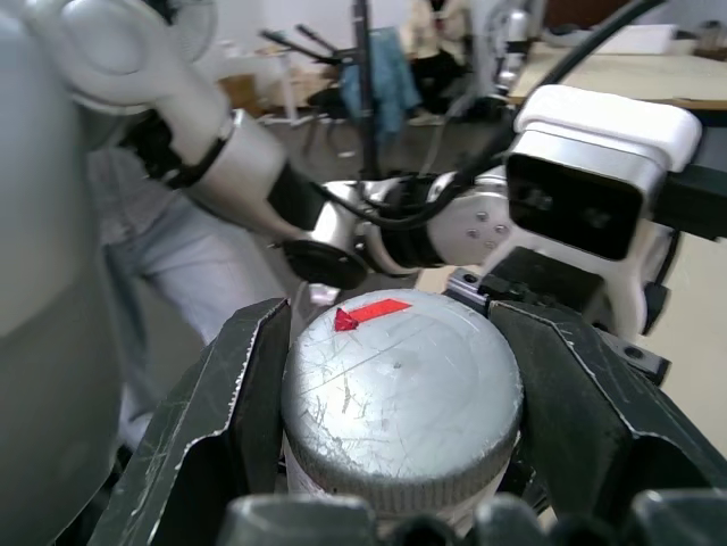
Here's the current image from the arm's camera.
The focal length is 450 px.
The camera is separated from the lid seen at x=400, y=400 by 8.0 cm.
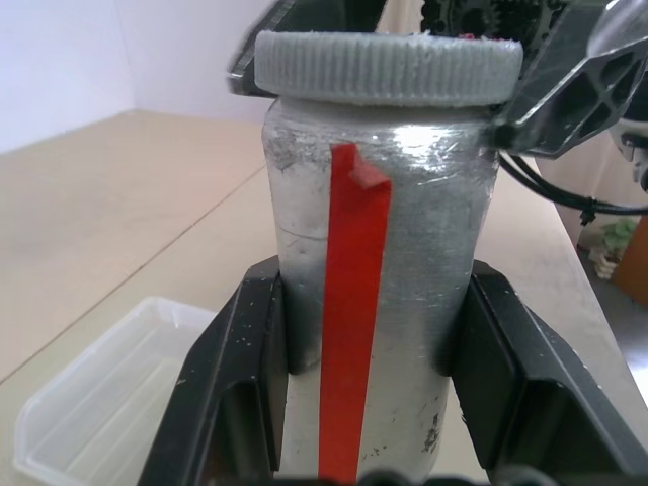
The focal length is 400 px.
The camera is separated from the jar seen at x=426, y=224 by 6.3 cm.
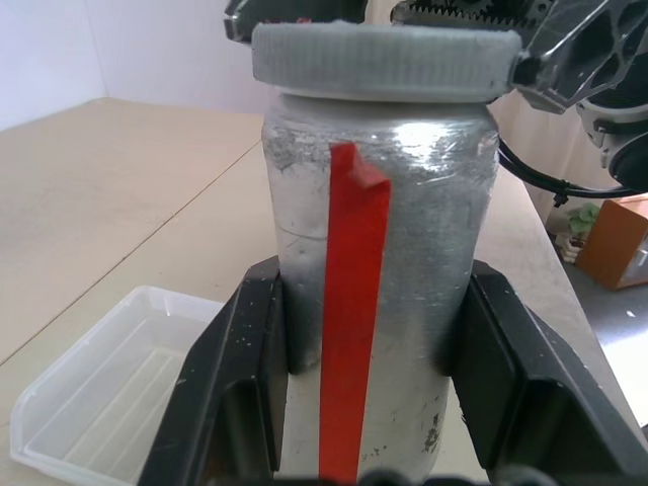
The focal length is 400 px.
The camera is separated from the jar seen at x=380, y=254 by 6.4 cm.
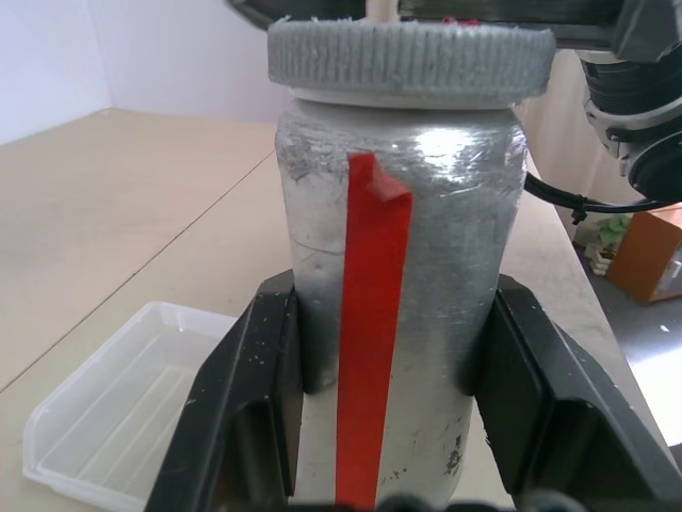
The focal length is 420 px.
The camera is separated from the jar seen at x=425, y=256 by 6.5 cm.
